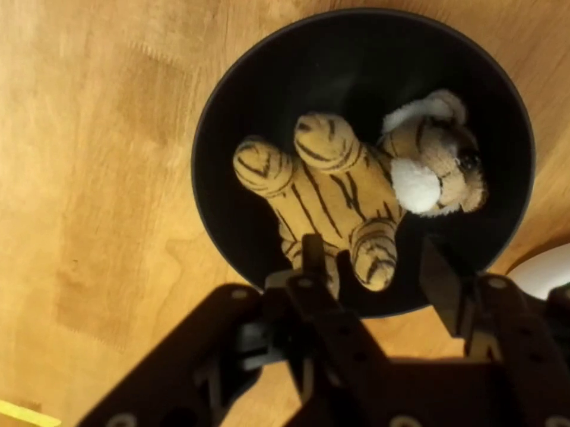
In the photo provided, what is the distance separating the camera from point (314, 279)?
127 millimetres

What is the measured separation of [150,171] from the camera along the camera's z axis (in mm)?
320

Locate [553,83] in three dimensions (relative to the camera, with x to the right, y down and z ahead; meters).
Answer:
(0.153, -0.074, 0.247)

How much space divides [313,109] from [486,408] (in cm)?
21.9

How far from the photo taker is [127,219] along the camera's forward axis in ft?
1.13

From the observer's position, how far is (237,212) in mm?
274

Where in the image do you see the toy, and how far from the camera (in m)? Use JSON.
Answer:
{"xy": [327, 196], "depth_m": 0.218}

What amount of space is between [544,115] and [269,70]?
0.16 m

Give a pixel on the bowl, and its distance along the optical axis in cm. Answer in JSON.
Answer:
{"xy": [357, 53], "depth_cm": 23.7}

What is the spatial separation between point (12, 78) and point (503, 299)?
1.067 feet

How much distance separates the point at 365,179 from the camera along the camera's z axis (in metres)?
0.22

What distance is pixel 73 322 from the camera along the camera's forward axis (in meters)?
0.42

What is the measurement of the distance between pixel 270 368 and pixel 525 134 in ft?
1.02

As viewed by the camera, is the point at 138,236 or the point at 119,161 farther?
the point at 138,236

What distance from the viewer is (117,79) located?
0.29m

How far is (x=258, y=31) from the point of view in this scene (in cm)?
26.0

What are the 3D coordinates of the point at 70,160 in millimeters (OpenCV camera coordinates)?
(-158, -39, 325)

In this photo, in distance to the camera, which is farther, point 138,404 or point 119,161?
point 119,161

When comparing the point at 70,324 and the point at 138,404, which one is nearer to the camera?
the point at 138,404
